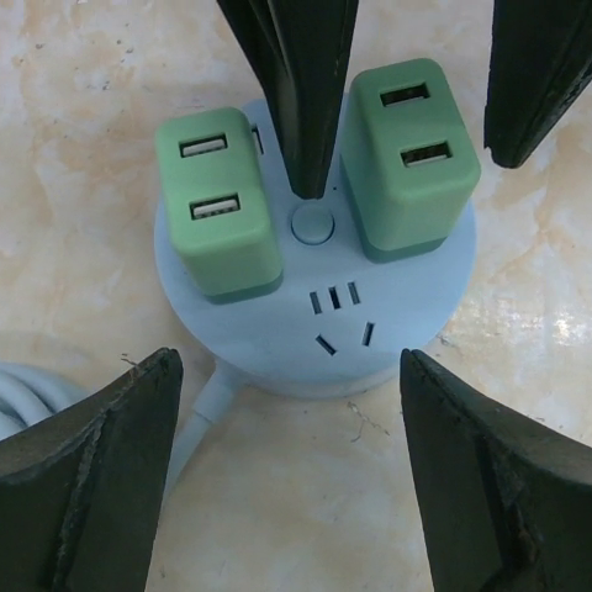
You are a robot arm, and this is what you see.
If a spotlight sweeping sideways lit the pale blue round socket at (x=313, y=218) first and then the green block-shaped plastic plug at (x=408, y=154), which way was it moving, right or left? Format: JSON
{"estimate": "right"}
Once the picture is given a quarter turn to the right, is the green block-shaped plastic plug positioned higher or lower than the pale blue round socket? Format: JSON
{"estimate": "lower"}
